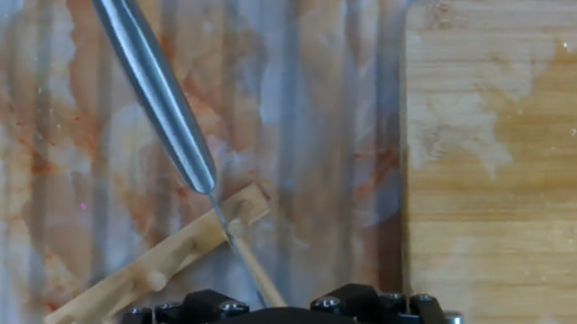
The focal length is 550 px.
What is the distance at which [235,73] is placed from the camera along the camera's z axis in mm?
363

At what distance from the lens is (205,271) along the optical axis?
367mm

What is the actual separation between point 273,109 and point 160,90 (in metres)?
0.114

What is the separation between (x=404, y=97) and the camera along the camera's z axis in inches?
13.84

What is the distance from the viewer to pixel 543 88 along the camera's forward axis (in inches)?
13.75

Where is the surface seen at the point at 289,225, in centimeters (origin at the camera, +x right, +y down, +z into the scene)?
(0.0, 4.2, 36.7)

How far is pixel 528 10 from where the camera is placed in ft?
1.143

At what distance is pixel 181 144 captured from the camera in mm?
265

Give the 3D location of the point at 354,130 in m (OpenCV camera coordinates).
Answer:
(0.043, -0.021, 0.366)

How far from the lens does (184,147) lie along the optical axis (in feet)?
0.872

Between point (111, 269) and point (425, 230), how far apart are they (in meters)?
0.205

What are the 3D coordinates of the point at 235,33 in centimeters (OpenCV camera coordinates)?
(-3.5, -8.4, 36.2)

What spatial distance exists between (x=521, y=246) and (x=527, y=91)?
9.7cm

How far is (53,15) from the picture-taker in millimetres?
359

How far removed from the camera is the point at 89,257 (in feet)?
1.197

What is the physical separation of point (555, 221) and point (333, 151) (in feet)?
0.477

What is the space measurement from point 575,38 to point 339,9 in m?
0.149

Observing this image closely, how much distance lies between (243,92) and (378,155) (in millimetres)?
98
